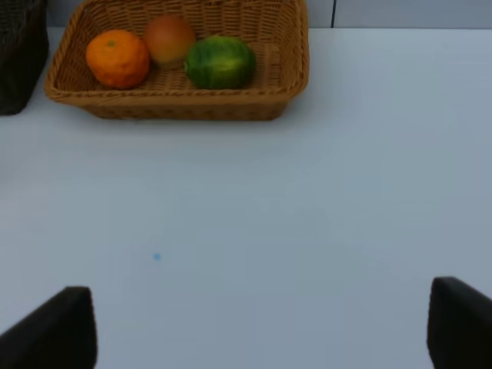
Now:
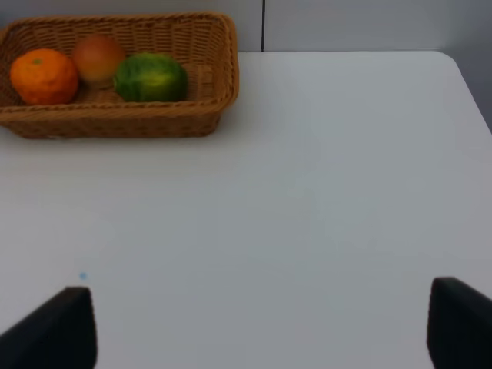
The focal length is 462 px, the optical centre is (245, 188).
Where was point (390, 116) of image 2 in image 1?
[467, 104]
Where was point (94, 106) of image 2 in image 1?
[166, 92]
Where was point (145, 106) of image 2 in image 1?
[215, 93]
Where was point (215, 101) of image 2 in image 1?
[285, 90]
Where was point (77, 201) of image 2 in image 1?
[149, 184]
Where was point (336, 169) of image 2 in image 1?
[405, 161]
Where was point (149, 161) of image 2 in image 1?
[216, 145]
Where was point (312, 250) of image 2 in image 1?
[377, 247]
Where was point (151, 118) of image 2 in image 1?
[221, 105]
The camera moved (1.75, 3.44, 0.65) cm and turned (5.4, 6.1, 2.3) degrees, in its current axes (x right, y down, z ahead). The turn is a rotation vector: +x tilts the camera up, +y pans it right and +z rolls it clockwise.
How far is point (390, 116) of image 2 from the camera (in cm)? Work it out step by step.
Same point in image 1: (467, 104)
Lens distortion: small
With the camera's turn undone = (467, 104) rotated by (-5.4, -6.1, -2.3) degrees = (404, 144)
Parallax in y = 144 - 116 = 28 px
Pixels from centre = 144 - 188 = -44 px
Depth = (focal length · move down - pixels from centre · move ahead) / parallax = (462 · 3.44 - (-44) · 0.65) / 28 = (1589.28 - (-28.6)) / 28 = 1617.88 / 28 = 57.8 cm
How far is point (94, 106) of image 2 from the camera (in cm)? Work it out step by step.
Same point in image 1: (166, 92)
Lens distortion: small
With the camera's turn undone = (166, 92) rotated by (-5.4, -6.1, -2.3) degrees = (113, 139)
Parallax in y = 139 - 106 = 33 px
Pixels from centre = 139 - 188 = -49 px
Depth = (focal length · move down - pixels from centre · move ahead) / parallax = (462 · 3.44 - (-49) · 0.65) / 33 = (1589.28 - (-31.85)) / 33 = 1621.13 / 33 = 49.1 cm
